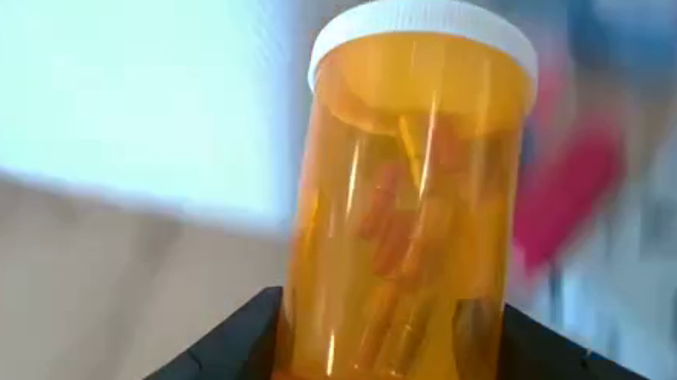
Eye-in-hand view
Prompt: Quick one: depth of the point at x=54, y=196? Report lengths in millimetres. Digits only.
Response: 305

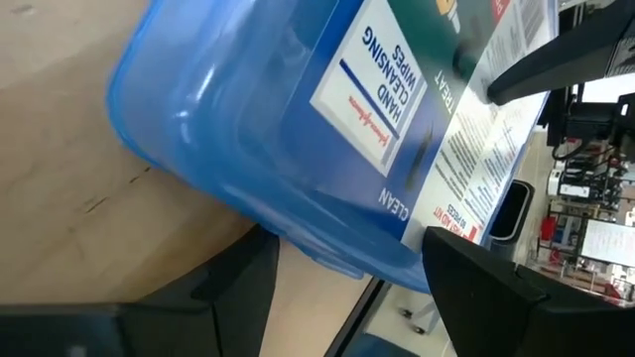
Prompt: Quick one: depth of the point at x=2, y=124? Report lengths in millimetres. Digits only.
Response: 53

